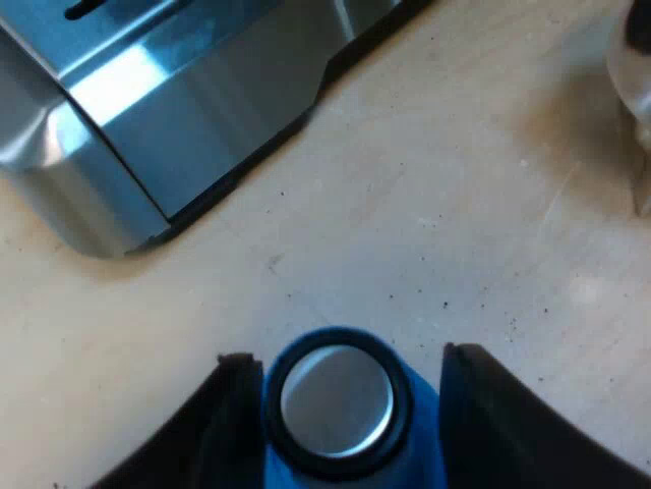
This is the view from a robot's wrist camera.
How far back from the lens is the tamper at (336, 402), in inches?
3.8 inches
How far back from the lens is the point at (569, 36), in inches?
8.5 inches
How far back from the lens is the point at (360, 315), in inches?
6.9 inches
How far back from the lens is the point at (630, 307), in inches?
6.8 inches
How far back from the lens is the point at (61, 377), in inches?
6.8 inches
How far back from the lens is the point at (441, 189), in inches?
7.6 inches
